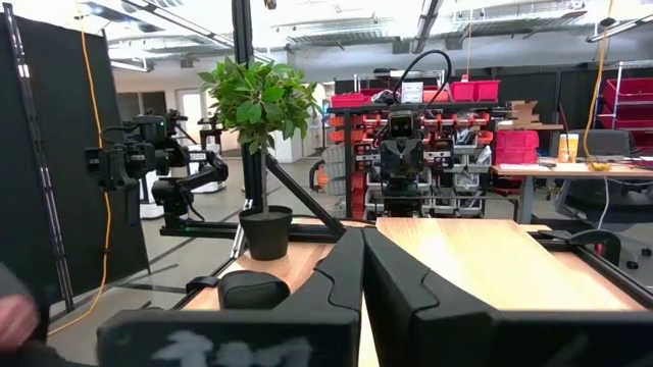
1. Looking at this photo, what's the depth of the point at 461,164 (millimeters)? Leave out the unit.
1916
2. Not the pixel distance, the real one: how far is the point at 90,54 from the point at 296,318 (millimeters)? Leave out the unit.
2351
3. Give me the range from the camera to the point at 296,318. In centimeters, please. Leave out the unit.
3.5
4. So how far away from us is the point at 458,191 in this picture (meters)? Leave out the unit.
1.968
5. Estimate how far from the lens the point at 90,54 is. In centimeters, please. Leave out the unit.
182.0
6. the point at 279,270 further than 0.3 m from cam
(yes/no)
yes
